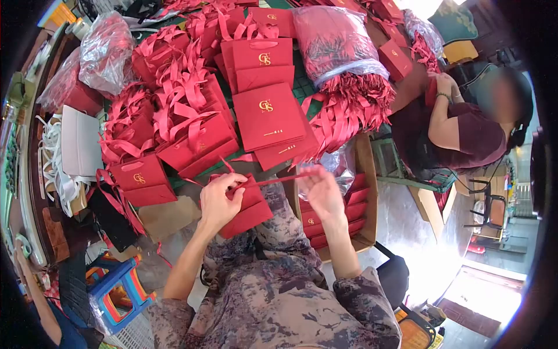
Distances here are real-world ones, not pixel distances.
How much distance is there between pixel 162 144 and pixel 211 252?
34.6cm

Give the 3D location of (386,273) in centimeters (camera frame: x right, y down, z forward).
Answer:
(51.8, 45.1, 58.6)

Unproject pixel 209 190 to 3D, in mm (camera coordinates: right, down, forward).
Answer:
(-117, 33, 326)

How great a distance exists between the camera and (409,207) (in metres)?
1.034

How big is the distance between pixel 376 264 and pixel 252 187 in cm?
107.2

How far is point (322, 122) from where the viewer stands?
0.422m

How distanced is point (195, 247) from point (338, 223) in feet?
0.968

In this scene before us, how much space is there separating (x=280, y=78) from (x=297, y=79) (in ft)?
0.242

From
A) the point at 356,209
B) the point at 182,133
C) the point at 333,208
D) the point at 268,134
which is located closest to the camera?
the point at 182,133

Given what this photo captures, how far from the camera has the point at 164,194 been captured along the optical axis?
0.360 meters

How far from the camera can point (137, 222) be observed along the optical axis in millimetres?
373

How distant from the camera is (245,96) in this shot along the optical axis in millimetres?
389

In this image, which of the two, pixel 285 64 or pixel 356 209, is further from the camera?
pixel 356 209

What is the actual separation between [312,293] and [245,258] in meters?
0.255

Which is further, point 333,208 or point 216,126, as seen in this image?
point 333,208

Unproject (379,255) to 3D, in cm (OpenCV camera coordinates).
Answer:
(77.2, 59.0, 101.0)

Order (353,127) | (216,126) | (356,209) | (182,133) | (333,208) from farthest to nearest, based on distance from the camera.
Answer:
(356,209) > (353,127) > (333,208) > (216,126) > (182,133)

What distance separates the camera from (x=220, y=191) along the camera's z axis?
1.075 ft

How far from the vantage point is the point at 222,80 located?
0.393 metres

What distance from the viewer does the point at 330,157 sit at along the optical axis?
0.728 metres

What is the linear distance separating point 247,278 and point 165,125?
32.8cm

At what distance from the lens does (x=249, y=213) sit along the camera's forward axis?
442 mm

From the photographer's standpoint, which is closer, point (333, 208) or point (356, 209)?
point (333, 208)
